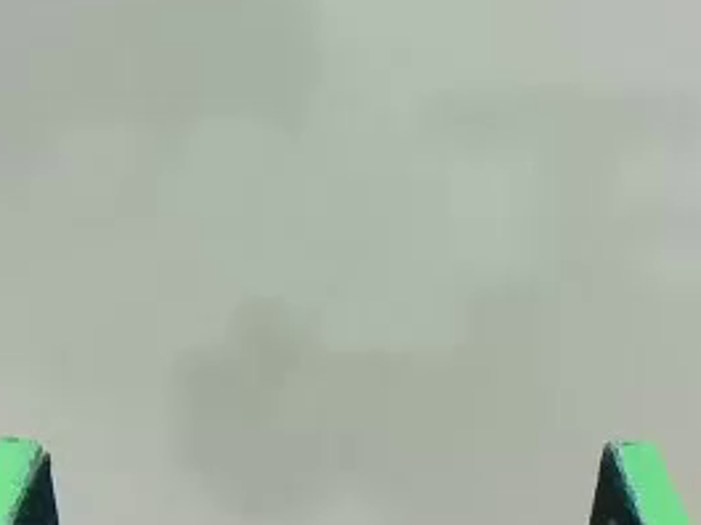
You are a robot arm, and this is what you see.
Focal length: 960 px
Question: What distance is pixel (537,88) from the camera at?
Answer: 283 mm

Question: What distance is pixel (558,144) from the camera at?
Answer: 284 mm

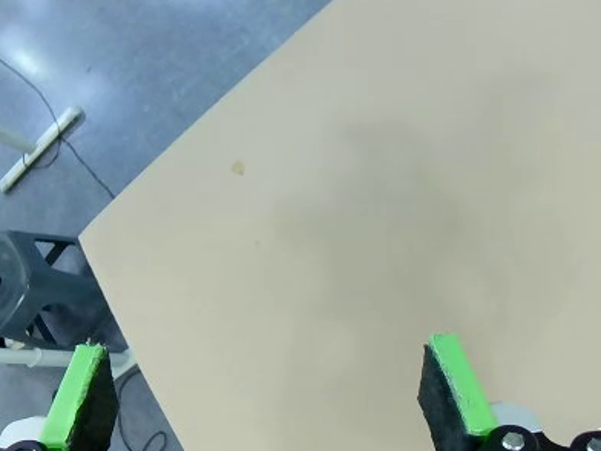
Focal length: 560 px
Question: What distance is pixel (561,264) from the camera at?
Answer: 529 mm

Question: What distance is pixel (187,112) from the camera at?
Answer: 1867 mm

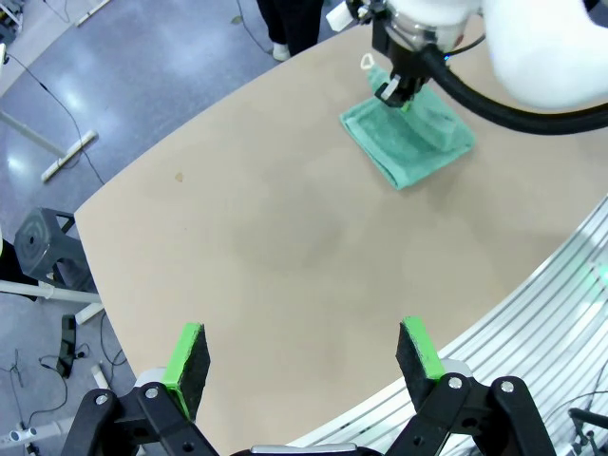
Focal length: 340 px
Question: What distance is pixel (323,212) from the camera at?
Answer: 559 mm

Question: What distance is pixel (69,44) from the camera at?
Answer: 2125 mm

